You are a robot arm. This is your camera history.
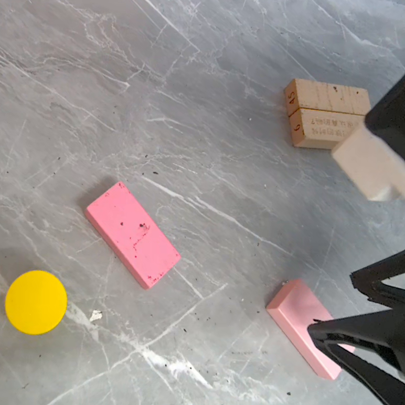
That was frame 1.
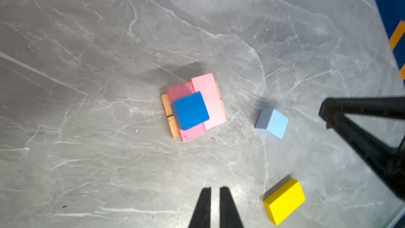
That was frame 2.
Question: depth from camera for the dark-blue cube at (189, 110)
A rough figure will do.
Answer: About 189 millimeters

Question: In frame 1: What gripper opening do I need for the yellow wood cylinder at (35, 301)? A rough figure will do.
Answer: About 30 millimeters

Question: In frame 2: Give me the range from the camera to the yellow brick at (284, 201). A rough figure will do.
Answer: About 268 millimeters

